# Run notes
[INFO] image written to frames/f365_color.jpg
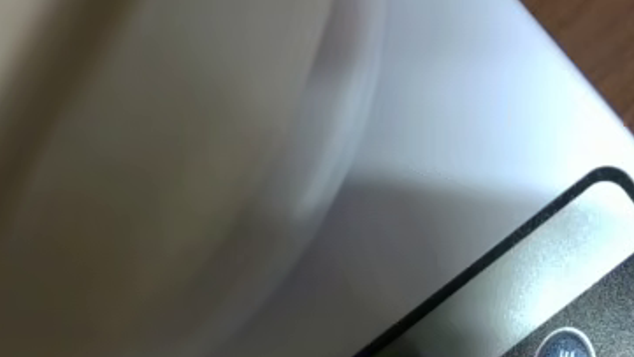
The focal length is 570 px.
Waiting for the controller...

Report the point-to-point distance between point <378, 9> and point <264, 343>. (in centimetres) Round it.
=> 6 cm
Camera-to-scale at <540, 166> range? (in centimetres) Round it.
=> 9 cm
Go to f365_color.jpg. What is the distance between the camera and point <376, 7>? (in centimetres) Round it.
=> 10 cm
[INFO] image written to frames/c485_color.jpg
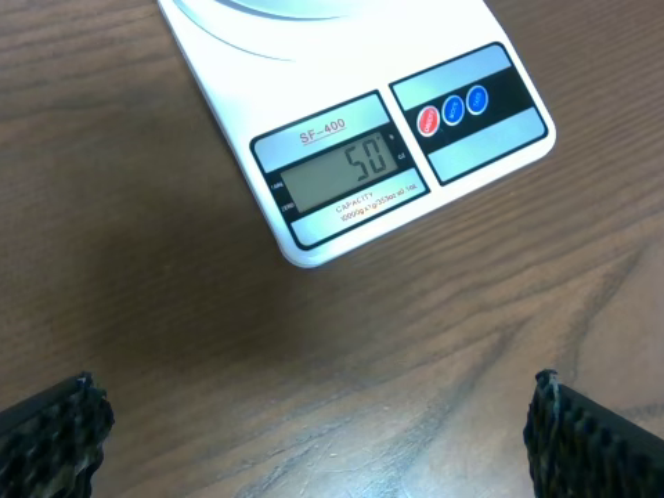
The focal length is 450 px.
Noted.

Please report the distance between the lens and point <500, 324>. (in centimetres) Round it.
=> 21 cm
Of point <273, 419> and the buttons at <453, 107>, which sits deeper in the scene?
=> The buttons at <453, 107>
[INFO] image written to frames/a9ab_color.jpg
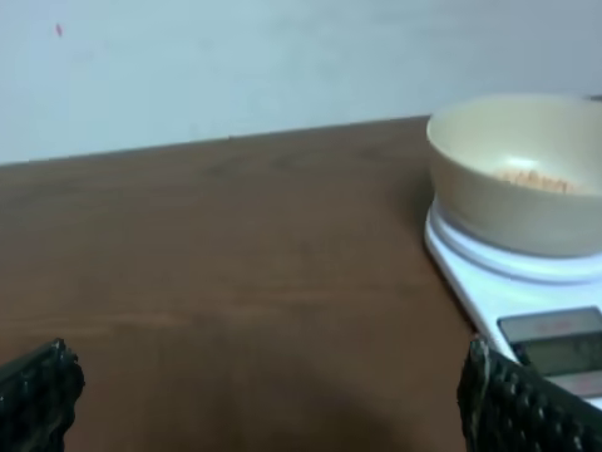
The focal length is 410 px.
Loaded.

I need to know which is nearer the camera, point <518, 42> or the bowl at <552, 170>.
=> The bowl at <552, 170>
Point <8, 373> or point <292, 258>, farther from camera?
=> Point <292, 258>
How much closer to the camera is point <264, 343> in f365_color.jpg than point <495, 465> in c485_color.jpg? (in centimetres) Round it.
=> 10 cm
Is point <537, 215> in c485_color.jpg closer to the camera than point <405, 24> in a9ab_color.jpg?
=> Yes
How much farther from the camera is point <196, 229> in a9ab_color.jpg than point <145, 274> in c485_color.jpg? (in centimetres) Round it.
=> 21 cm
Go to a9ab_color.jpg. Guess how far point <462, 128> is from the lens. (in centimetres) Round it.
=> 36 cm
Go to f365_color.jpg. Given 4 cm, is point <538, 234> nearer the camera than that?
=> No
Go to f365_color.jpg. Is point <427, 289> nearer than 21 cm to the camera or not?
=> Yes
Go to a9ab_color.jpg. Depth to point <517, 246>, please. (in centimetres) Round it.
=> 28 cm
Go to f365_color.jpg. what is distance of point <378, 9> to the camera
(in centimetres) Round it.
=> 10 cm
